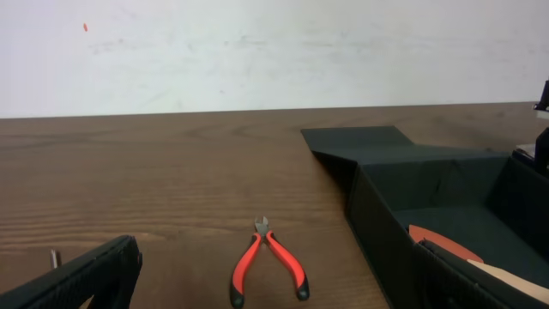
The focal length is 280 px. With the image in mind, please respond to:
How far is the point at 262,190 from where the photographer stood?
383mm

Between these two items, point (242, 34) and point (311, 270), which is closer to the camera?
point (311, 270)

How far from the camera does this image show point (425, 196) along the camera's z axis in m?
0.355

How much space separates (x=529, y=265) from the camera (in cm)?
29.1

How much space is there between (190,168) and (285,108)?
0.884 feet

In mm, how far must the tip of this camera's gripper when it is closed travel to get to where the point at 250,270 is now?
201

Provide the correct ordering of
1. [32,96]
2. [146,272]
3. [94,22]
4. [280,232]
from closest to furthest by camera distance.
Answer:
1. [146,272]
2. [280,232]
3. [94,22]
4. [32,96]

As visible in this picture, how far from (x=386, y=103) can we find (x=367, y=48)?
140 mm

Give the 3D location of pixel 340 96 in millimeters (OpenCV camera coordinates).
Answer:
(142, -129, 610)

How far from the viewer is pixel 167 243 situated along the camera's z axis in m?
0.303

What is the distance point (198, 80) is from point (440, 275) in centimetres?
54.2

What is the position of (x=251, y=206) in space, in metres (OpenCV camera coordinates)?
(-0.031, 0.065, 0.356)

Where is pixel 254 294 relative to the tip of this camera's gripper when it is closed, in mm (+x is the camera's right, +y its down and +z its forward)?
(-19, 95, 161)

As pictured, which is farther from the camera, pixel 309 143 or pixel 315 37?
pixel 315 37

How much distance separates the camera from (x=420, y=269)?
8.9 centimetres

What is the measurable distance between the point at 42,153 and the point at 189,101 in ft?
0.844

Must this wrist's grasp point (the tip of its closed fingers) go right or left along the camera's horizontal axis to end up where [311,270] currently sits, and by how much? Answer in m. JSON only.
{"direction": "right", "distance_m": 0.037}

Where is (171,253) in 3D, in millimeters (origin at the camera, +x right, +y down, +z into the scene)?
(-109, 103, 291)

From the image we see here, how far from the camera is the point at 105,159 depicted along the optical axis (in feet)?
1.426

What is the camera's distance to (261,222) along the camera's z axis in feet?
1.091

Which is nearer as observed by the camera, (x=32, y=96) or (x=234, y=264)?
(x=234, y=264)

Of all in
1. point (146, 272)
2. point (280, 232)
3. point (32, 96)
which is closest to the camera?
point (146, 272)

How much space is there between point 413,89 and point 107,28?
63.0 centimetres

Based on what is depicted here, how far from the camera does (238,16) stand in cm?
50.0

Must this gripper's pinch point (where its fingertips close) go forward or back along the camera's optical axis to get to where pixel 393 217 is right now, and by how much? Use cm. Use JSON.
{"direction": "forward", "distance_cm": 14.2}

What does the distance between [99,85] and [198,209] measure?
1.187 feet

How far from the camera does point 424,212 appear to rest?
1.173 feet
